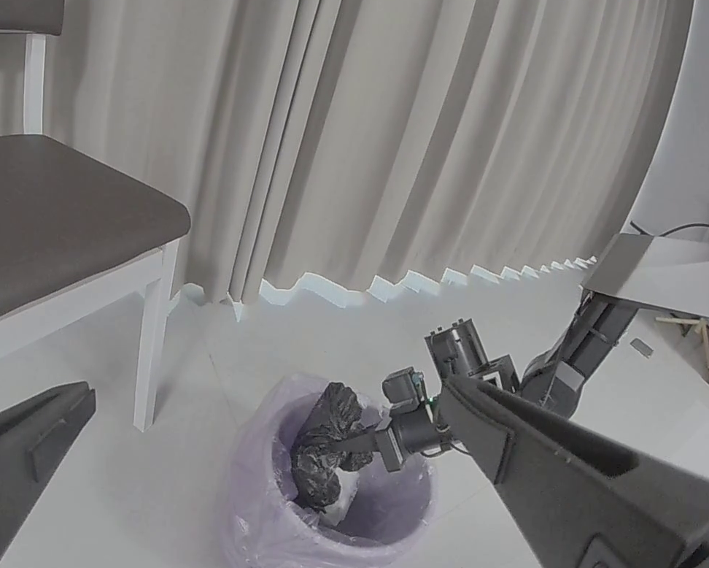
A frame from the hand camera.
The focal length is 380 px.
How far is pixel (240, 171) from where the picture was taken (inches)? 29.8 inches.
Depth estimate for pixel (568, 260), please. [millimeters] 2336 millimeters.
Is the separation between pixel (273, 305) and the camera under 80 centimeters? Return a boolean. False
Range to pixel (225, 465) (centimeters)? 62.8 centimeters.
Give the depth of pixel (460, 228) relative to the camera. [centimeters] 138.6 centimeters.
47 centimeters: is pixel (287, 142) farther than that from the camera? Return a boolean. True
